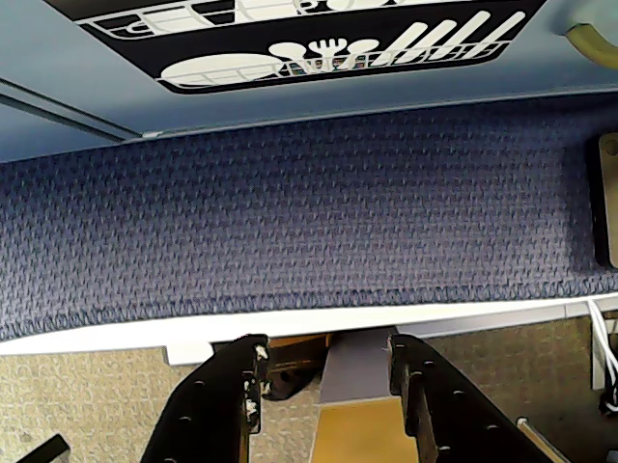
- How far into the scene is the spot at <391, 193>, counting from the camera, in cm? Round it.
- Maybe 25 cm.
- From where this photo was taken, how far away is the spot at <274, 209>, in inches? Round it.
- The camera is 10 in from the spot at <274, 209>.
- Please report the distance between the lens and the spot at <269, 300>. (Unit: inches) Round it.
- About 10 in.
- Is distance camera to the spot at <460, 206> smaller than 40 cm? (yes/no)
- Yes.
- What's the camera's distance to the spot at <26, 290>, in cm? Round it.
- I'd estimate 25 cm.
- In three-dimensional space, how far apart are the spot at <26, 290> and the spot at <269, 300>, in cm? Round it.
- It comes to 10 cm.
